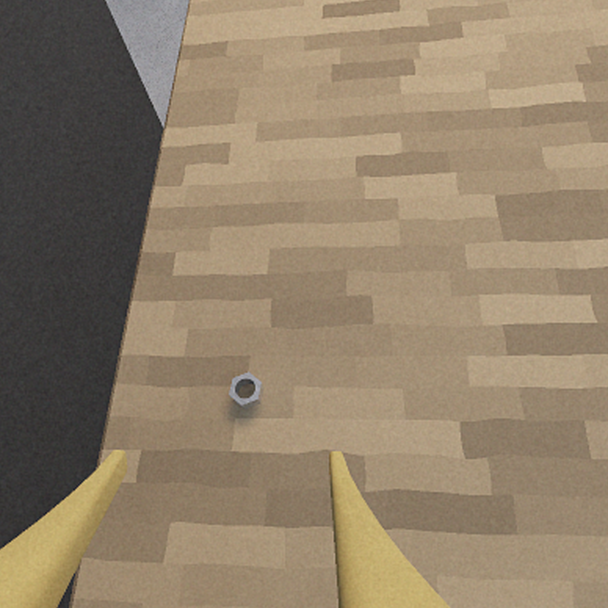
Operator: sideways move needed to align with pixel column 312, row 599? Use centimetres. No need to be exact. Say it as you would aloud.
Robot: two centimetres right
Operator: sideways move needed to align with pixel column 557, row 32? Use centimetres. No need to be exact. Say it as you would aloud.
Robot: twelve centimetres right
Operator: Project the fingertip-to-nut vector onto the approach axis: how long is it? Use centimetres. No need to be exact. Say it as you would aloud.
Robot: five centimetres
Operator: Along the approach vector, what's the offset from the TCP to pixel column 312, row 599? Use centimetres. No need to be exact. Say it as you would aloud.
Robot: one centimetre
